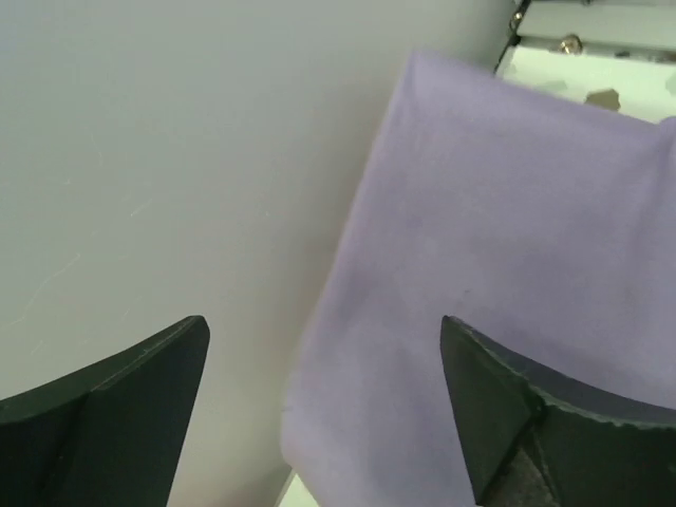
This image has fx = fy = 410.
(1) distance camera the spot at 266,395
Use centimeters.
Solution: 30 centimeters.
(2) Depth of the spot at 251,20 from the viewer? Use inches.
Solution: 7 inches from the camera.
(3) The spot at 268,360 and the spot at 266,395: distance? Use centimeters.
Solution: Around 3 centimeters.
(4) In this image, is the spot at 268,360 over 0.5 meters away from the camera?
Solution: No
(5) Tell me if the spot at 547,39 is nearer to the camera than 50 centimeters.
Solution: Yes
